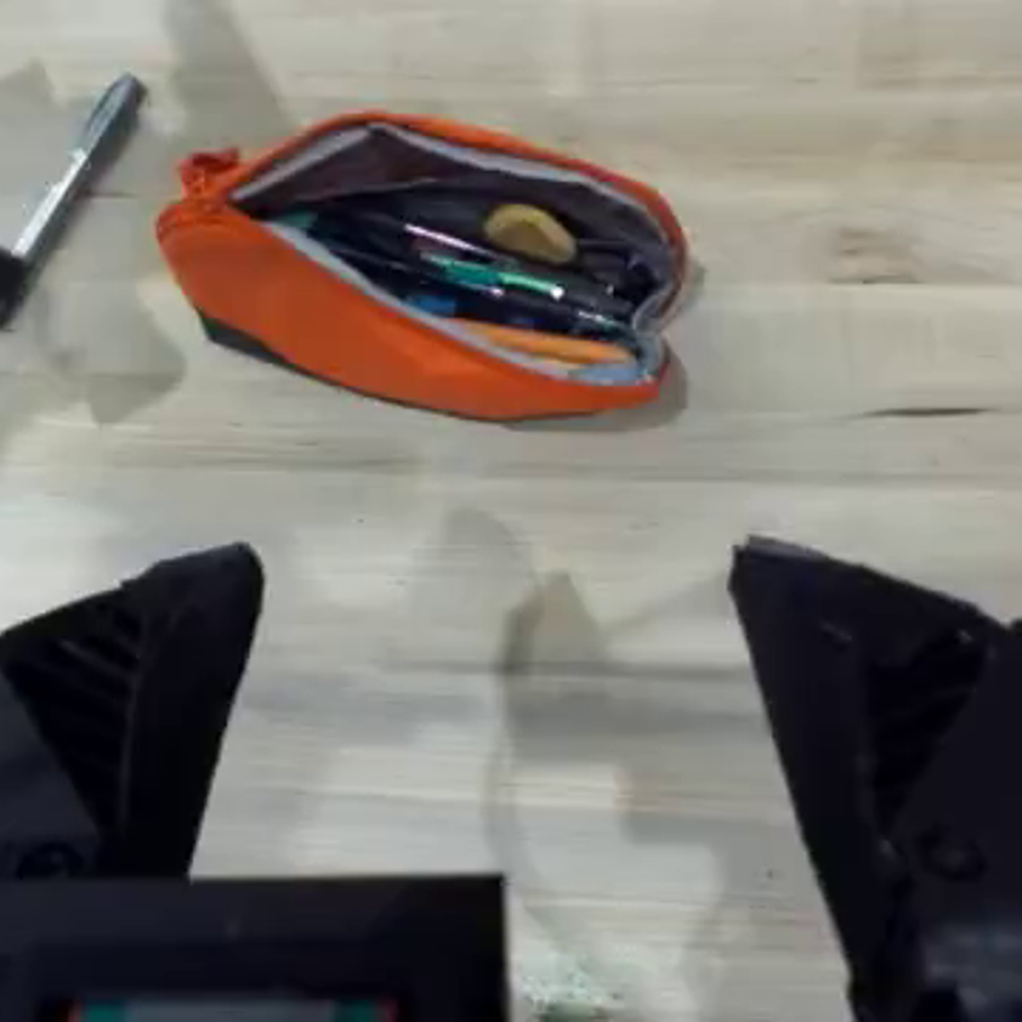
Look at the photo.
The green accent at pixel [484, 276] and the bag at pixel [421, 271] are 2.8 cm apart.
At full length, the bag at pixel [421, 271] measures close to 21.2 cm.
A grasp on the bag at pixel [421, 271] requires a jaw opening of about 11.6 cm.
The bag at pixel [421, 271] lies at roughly 45.4 cm from the camera.
